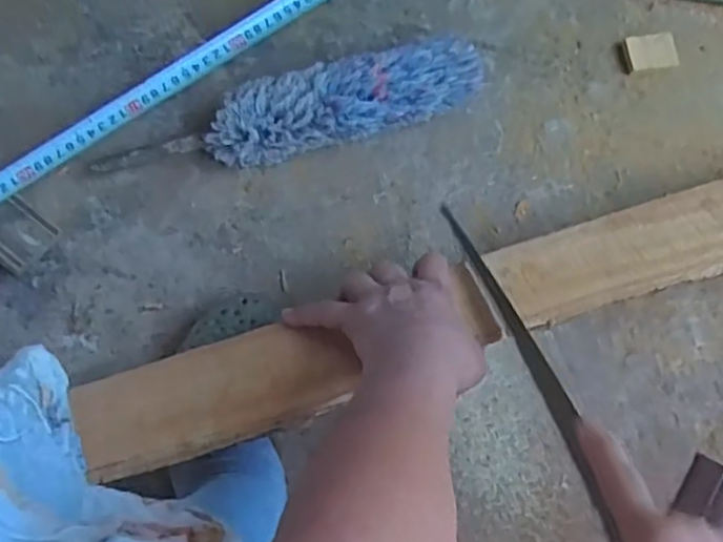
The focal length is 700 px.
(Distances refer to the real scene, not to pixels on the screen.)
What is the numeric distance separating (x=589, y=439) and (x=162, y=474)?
0.973 feet

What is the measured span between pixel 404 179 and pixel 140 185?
8.86 inches

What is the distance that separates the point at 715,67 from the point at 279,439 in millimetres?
507

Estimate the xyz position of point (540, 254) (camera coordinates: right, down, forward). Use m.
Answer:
(0.134, -0.012, 0.519)

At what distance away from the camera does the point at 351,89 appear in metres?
0.56

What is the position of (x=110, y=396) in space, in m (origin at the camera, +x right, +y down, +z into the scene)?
(-0.171, 0.086, 0.476)

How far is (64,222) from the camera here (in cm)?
58.0

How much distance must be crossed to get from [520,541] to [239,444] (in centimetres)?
22.7

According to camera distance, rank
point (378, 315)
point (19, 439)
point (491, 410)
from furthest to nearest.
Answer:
1. point (491, 410)
2. point (378, 315)
3. point (19, 439)

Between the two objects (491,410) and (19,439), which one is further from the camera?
(491,410)

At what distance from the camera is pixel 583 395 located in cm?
55.1

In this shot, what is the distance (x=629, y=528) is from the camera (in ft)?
1.11

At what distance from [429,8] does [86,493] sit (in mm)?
514

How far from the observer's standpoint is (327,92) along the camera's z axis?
0.56m

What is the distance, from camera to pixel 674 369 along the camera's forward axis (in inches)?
21.96

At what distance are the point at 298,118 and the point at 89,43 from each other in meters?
0.22

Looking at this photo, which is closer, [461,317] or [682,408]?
[461,317]

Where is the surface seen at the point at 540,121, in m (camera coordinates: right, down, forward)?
(0.159, -0.133, 0.616)

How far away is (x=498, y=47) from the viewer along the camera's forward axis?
0.63 metres

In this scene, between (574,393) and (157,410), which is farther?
(574,393)

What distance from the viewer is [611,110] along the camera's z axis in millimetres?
617

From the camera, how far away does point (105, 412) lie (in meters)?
0.47

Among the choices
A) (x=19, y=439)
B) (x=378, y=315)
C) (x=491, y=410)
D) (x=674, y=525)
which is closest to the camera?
(x=19, y=439)
